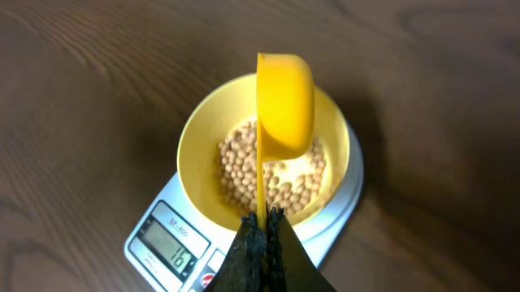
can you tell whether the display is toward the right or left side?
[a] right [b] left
b

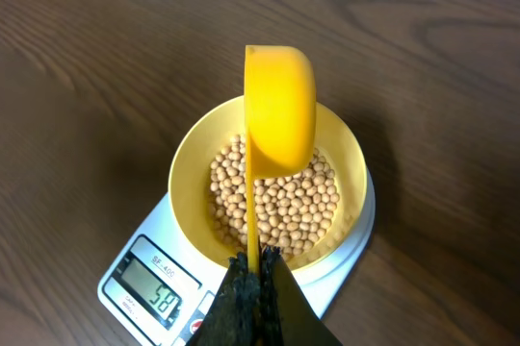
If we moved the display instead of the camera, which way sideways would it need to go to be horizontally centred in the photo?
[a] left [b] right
b

